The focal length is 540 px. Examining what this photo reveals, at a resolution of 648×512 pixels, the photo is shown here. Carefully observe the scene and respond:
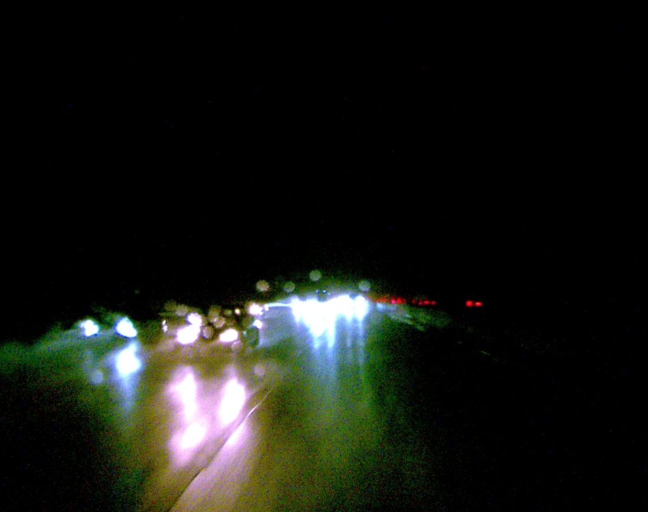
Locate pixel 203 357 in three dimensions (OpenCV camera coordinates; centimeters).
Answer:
(-325, 271, 1423)

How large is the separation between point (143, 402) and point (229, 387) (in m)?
1.75

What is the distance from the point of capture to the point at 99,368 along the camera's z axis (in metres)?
13.8

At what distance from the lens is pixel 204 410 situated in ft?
26.6

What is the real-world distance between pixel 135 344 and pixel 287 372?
11.2 meters

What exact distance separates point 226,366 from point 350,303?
196 feet

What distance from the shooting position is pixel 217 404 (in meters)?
8.60

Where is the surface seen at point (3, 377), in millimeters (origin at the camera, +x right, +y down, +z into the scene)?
(-7552, 2892, 12710)

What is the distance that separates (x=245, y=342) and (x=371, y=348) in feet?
12.9

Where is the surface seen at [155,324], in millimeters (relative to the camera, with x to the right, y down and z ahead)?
(-7292, 2973, 23165)

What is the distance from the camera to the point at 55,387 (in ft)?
36.0

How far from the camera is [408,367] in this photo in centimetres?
1189

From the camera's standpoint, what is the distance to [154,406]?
8613mm

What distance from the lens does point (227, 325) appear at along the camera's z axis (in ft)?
47.5

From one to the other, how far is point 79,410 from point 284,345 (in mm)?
10156

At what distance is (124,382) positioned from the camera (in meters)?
11.3

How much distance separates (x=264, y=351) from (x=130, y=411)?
835 centimetres

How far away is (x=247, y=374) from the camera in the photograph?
38.9ft

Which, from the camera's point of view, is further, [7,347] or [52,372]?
[7,347]
